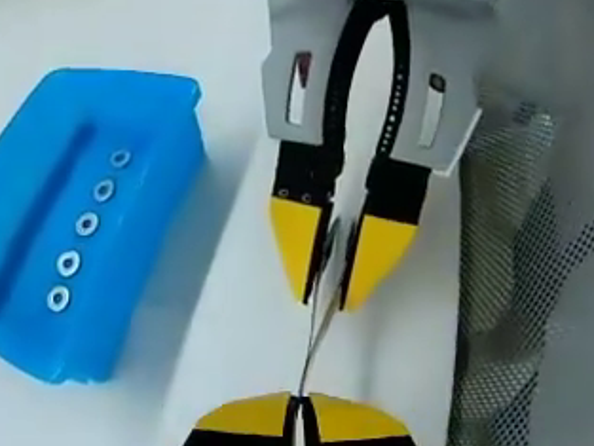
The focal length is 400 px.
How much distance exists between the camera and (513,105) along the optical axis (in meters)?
0.228

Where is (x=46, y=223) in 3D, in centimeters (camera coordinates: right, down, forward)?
(-15.9, 0.2, 21.8)

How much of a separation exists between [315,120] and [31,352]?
15.7cm

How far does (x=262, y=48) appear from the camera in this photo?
293 millimetres

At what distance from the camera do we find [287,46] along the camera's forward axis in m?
0.135

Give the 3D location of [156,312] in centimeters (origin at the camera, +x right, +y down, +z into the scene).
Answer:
(-7.3, 4.7, 19.5)

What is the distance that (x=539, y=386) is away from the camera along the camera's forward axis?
15.7 centimetres

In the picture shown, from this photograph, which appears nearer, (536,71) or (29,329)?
(29,329)

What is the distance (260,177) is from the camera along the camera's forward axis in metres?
0.233

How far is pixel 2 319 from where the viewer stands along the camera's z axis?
183mm

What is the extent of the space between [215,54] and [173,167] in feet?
0.447

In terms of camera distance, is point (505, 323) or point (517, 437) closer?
point (517, 437)

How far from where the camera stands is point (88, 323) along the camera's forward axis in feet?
0.485

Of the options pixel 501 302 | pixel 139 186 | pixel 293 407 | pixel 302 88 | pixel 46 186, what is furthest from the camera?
pixel 46 186

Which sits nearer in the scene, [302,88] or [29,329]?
[302,88]

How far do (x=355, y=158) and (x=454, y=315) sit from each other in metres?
0.109

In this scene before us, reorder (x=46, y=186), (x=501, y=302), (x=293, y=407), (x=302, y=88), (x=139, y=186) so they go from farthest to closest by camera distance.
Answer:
(x=46, y=186), (x=501, y=302), (x=139, y=186), (x=302, y=88), (x=293, y=407)

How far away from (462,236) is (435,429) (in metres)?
0.117

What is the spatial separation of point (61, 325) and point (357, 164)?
0.195 m

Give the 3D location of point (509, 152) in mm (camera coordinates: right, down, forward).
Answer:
(135, -43, 225)

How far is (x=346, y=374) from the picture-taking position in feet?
0.584

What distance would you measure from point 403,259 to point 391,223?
0.066m

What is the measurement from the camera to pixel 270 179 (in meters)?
0.232
